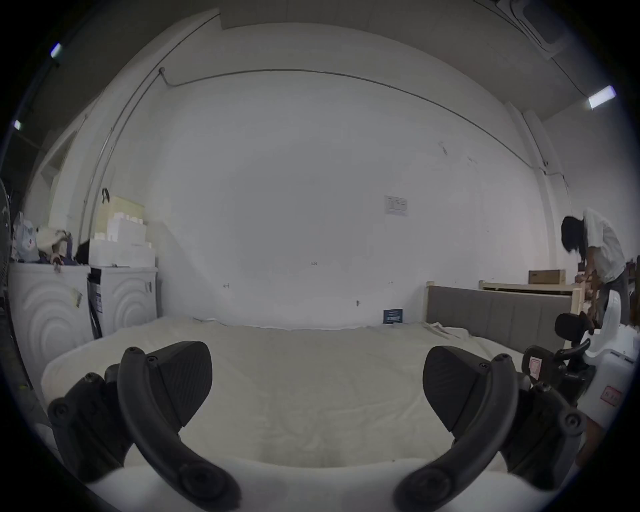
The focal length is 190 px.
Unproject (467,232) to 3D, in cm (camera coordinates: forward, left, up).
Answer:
(158.4, -153.4, 25.6)

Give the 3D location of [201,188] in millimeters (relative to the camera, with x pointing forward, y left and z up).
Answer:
(1285, 973, 563)

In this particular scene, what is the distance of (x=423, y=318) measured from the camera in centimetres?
138.2

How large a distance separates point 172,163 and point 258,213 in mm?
1047

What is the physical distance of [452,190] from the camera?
159.6 centimetres

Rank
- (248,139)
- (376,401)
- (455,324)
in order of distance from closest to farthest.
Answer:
(376,401)
(455,324)
(248,139)

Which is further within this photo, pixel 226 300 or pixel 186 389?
pixel 226 300

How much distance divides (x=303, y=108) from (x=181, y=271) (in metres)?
1.79

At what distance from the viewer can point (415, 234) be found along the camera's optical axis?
148.7 cm

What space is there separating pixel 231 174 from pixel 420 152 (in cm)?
180.9

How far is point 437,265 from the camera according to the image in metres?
1.50

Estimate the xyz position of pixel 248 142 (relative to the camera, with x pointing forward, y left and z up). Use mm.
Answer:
(1352, 612, 978)

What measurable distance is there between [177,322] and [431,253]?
6.655 feet

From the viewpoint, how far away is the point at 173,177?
49.26 inches

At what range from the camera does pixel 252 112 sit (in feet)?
4.48

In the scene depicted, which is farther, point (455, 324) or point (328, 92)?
point (328, 92)

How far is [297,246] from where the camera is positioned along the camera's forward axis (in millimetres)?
1355

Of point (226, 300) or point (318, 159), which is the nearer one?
point (226, 300)

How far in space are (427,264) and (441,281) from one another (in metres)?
0.23

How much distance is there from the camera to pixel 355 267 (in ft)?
4.58

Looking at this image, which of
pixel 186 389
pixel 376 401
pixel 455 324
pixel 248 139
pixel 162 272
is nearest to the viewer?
pixel 186 389

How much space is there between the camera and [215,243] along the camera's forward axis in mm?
1279

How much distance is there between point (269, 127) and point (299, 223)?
3.098ft
